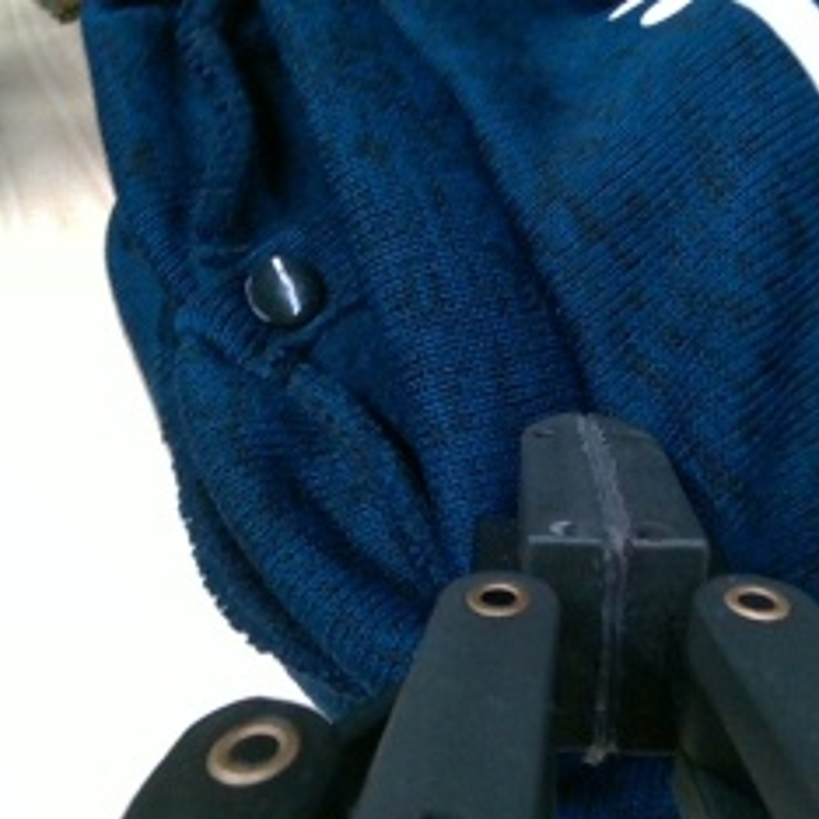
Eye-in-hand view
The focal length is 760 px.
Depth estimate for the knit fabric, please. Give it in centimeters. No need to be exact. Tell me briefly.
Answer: 11 cm or so.
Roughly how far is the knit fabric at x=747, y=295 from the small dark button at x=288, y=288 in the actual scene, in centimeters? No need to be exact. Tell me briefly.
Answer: About 9 cm.
